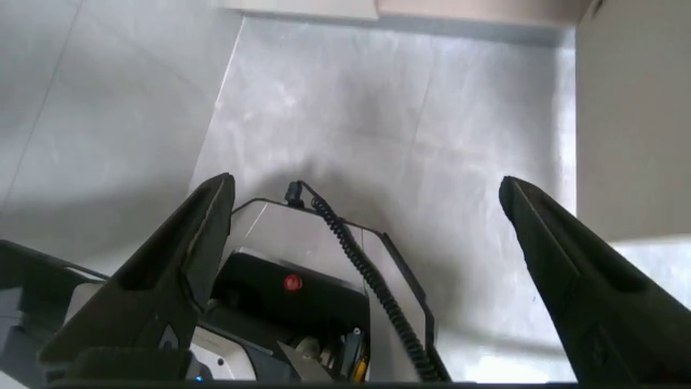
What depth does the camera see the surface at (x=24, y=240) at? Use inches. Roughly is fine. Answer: Estimated at 25 inches.
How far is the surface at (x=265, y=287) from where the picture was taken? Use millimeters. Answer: It's about 594 millimeters away.
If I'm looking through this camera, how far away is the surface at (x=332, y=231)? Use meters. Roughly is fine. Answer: Somewhere near 0.58 meters.
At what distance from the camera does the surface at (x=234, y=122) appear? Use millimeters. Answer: That's 963 millimeters.
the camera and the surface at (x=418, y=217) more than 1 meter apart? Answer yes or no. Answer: No.
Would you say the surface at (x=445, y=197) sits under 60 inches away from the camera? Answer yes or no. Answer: Yes.
